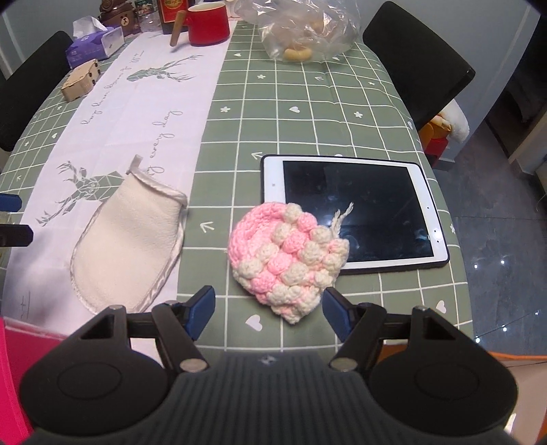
The distance between the camera and the tablet at (356, 214) comes out to 257 mm.
Measured in 3D, the distance from the spot at (403, 140) to the tablet at (356, 214) is 165 mm.
The distance from the camera to the spot at (103, 57) is 435 mm.
The spot at (336, 302) is at a depth of 114 mm.
Looking through the camera, the spot at (423, 37) is about 335 mm away.
